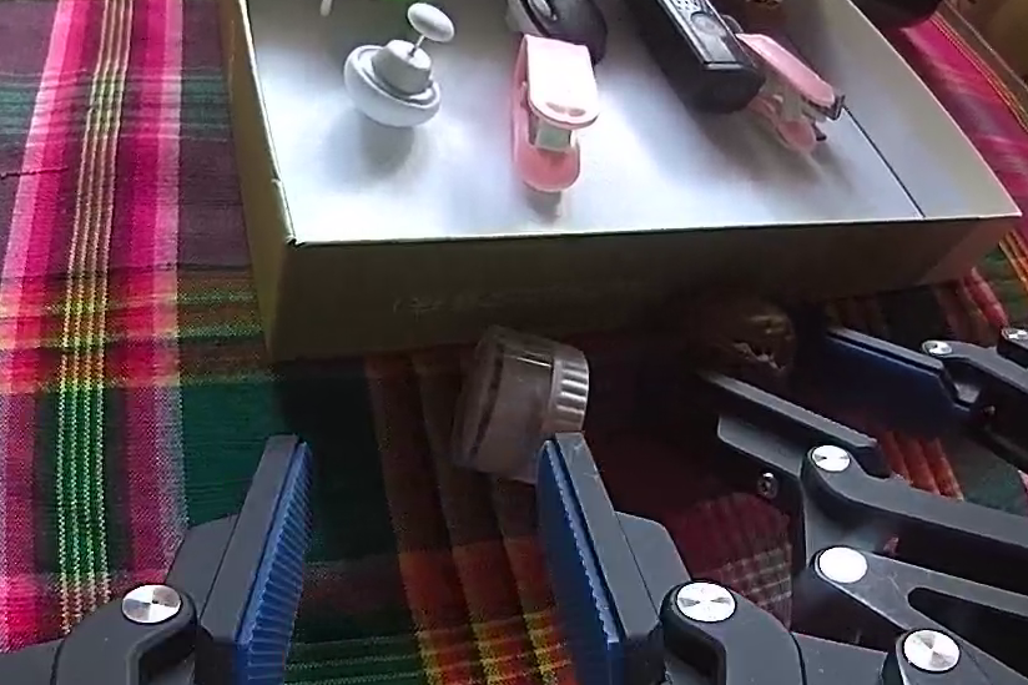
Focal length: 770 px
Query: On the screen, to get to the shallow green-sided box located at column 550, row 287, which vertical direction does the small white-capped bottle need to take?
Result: Up
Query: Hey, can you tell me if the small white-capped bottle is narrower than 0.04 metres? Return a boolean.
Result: True
